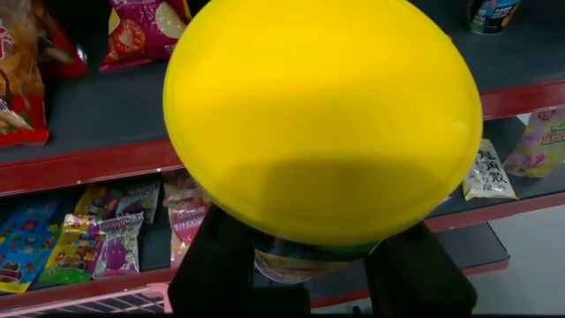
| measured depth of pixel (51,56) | 425 mm |
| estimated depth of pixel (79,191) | 787 mm |
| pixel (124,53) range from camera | 425 mm |
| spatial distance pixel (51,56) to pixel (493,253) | 1385 mm |
